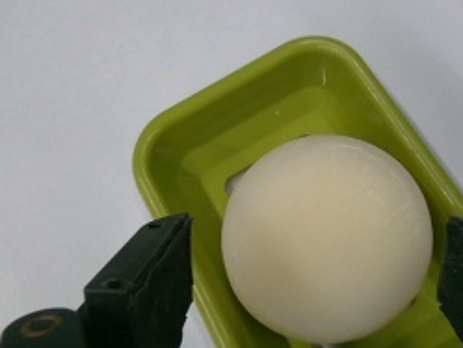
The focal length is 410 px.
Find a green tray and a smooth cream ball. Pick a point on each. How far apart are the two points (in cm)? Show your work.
Green tray: pixel (305, 92), depth ≈ 16.4 cm
Smooth cream ball: pixel (328, 233), depth ≈ 12.0 cm
Gap across the image ≈ 5.5 cm
Depth gap = 16.4 - 12.0 = 4.4 cm
Total distance = √(gap across the image² + depth gap²) = √(5.5² + 4.4²) = 7.0 cm
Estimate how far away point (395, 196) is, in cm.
12.2
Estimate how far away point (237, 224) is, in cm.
12.8
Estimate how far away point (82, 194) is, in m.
0.18
